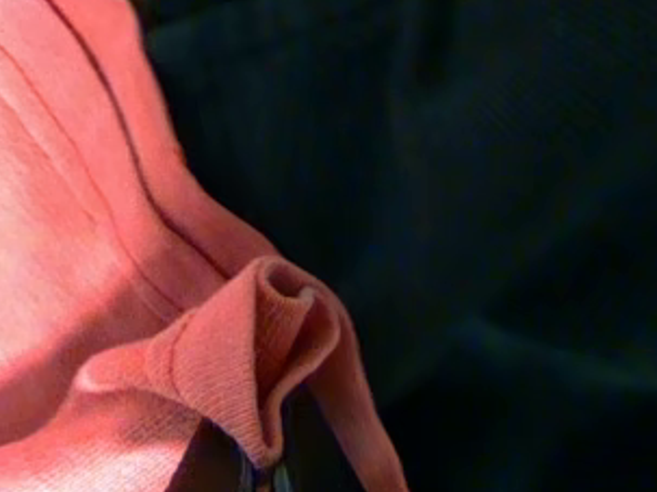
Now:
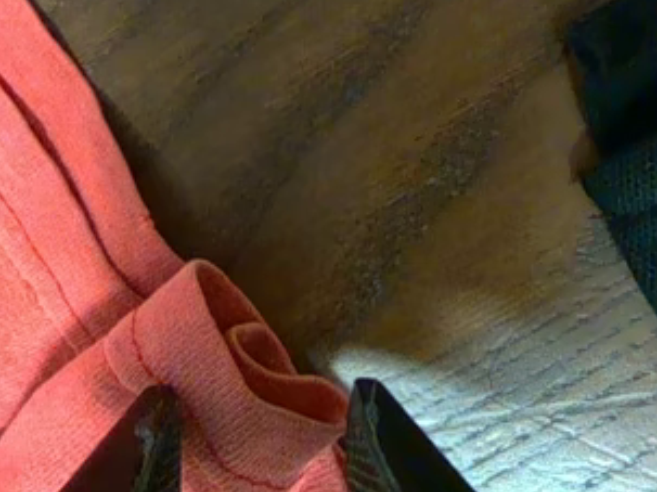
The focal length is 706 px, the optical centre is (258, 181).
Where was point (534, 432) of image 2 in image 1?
hidden
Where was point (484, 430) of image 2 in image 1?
hidden
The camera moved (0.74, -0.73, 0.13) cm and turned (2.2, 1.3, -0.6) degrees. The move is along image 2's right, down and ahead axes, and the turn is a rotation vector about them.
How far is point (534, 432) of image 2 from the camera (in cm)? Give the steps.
Same point in image 1: hidden, so can't triangulate
Depth by eye ≈ 10.8 cm
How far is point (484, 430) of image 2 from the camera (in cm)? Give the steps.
Same point in image 1: hidden, so can't triangulate
Depth by eye ≈ 10.9 cm
